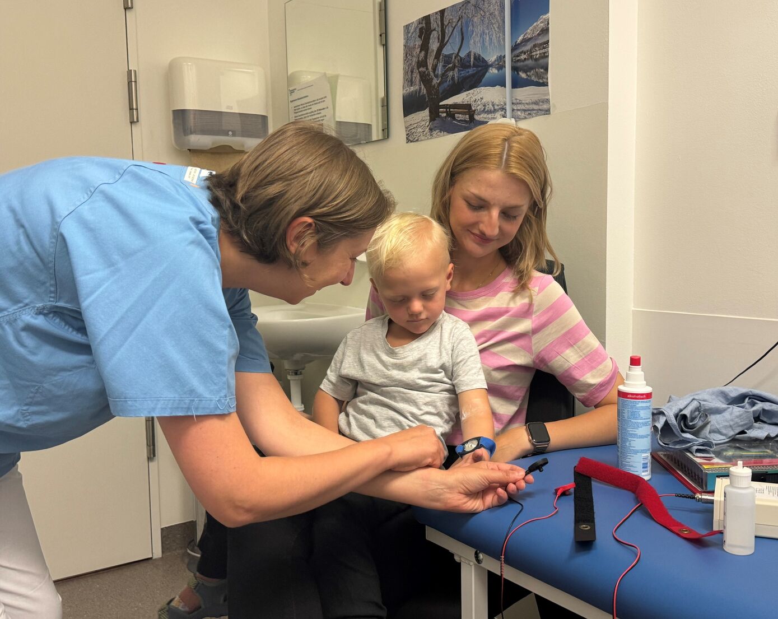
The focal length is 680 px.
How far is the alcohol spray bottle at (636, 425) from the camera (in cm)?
105.9
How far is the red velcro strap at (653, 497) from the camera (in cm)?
99.7
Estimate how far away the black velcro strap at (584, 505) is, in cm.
92.7
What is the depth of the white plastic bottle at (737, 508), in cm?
82.7
